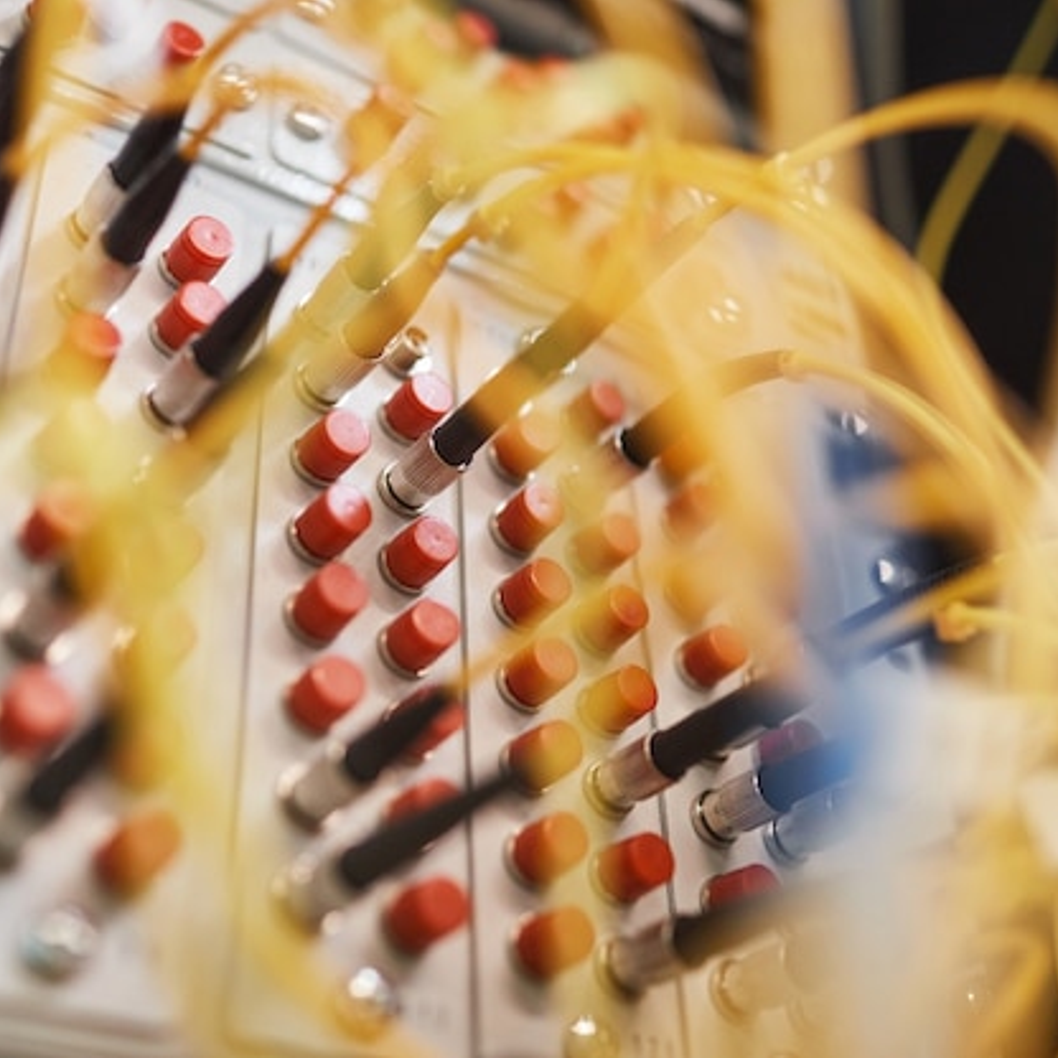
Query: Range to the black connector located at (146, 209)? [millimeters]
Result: 356 mm
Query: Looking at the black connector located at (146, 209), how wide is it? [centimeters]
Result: 0.7 cm
